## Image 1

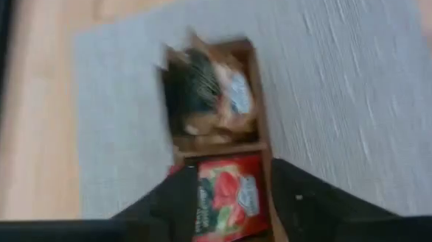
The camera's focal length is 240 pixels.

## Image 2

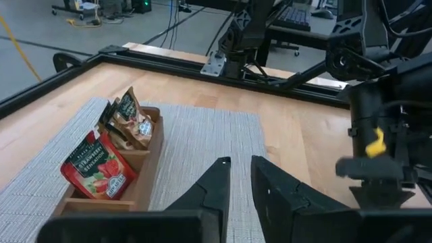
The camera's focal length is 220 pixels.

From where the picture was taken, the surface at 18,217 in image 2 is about 25.4 cm away.
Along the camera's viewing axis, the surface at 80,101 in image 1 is 26.9 cm out.
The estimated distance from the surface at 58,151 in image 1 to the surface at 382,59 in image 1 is 34.8 cm.
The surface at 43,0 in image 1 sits 30.1 cm from the camera.
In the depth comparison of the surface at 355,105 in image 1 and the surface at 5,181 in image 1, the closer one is the surface at 355,105 in image 1.
